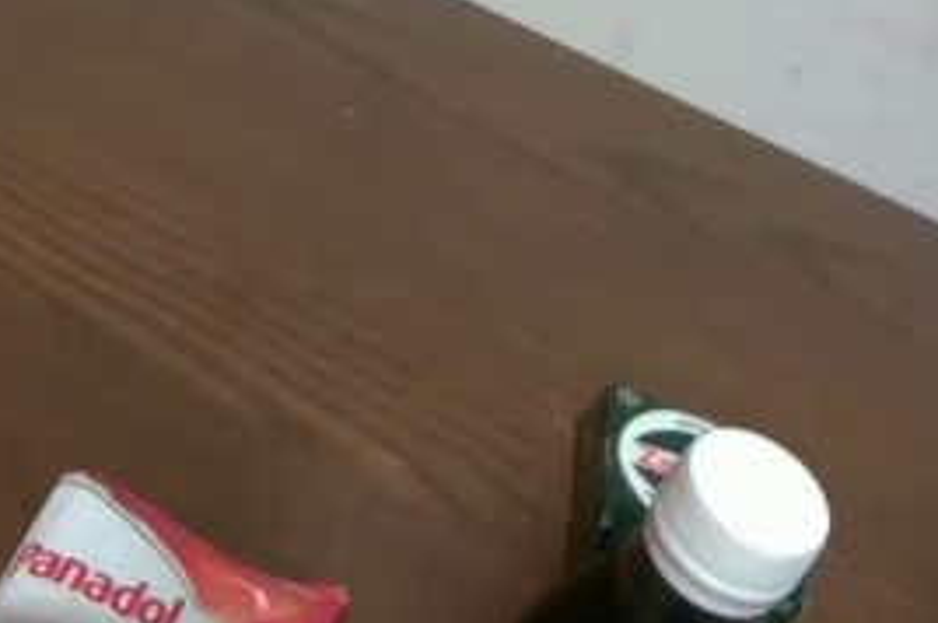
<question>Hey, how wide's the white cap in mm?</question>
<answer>approximately 29 mm</answer>
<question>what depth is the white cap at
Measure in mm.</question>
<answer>approximately 204 mm</answer>
